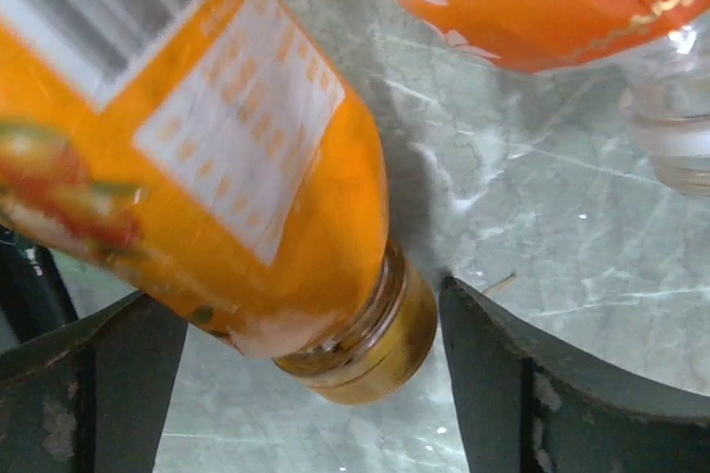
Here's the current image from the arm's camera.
how far left or right do the fingers have to go to be in line with the crushed orange-labelled bottle at 78,73
Options: right 2cm | left 2cm
left 2cm
What's the z-distance of the crushed orange-labelled bottle at 78,73 from the camera?
Options: 26cm | 55cm | 12cm | 6cm
6cm
